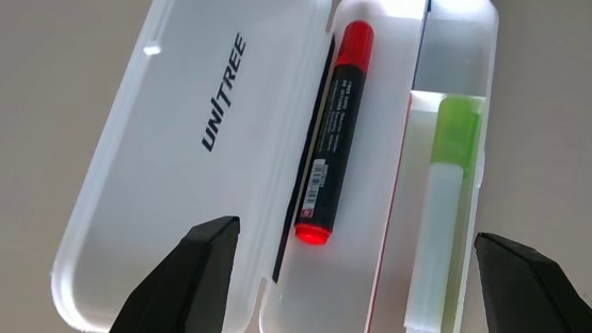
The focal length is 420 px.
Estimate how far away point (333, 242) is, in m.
0.205
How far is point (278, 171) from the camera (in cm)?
20.5
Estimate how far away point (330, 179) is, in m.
0.202
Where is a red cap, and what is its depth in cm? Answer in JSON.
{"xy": [356, 41], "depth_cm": 22.6}
